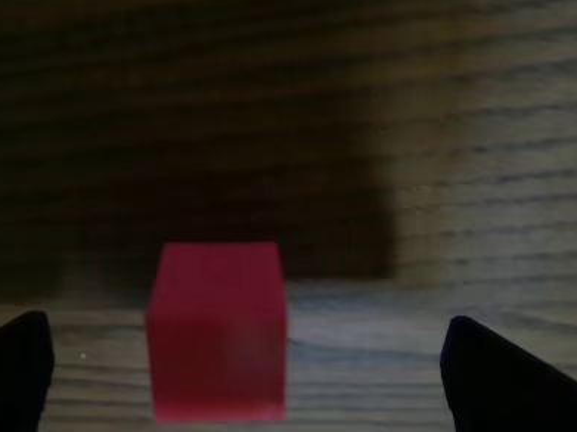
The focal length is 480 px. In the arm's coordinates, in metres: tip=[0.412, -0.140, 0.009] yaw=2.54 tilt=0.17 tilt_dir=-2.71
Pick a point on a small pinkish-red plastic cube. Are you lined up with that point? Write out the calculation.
Small pinkish-red plastic cube: pixel (219, 329)
Where the gripper would land: (241, 344)
Error right in the image ≈ -0.004 m
Error up in the image ≈ 0.013 m
Image right, in the arm's axes = (cos(yaw), sin(yaw)) = (cos(2.54), sin(2.54)) = (-0.824, 0.566)
Image up, in the arm's axes = (-sin(yaw), cos(yaw)) = (-0.566, -0.824)
Move = error right × image right + error up × image up = -0.004 × (-0.824, 0.566) + 0.013 × (-0.566, -0.824) = (-0.004, -0.013) m
New position = tip + move = (0.412, -0.140) + (-0.004, -0.013) = (0.408, -0.153) m
Length of the move = √((-0.004)² + (-0.013)²) = 0.014 m
Lined up (within 0.02 m)? 0.014 < 0.02, so yes
